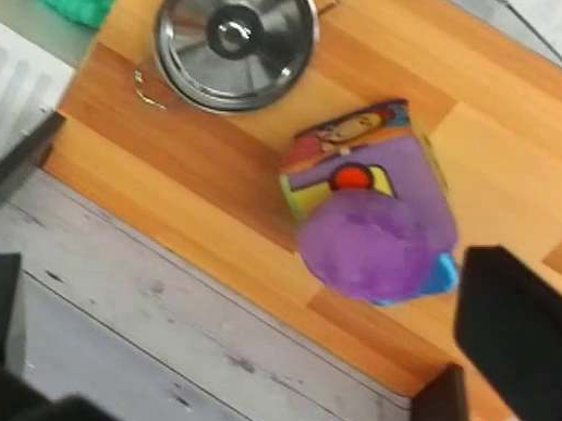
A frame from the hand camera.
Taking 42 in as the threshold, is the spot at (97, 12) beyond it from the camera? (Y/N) N
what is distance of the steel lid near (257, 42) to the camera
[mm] 517 mm
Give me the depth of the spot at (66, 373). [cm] 44.6 cm
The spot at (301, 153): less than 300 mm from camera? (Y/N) N
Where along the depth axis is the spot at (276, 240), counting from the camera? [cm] 59.1 cm
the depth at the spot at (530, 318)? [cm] 14.6 cm
